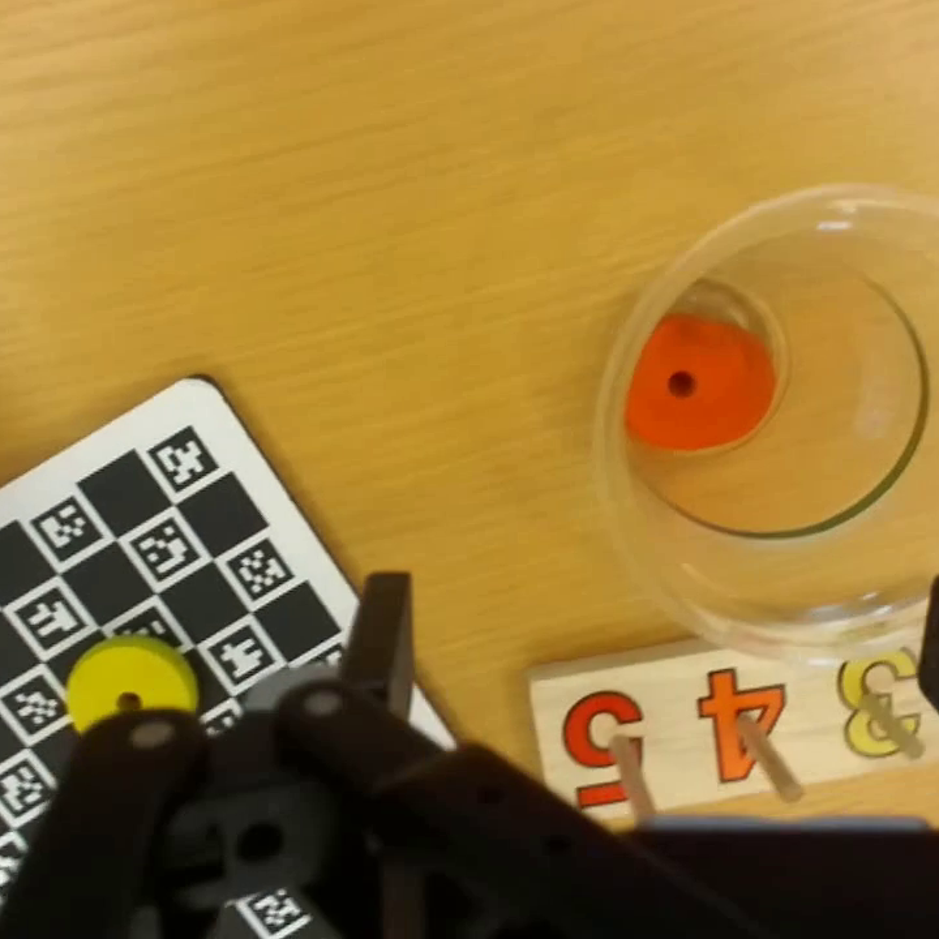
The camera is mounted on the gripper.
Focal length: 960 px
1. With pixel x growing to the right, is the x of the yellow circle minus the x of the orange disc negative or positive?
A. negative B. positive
A. negative
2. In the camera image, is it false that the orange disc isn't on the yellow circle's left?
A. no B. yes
A. no
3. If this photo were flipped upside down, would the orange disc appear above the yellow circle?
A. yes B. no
B. no
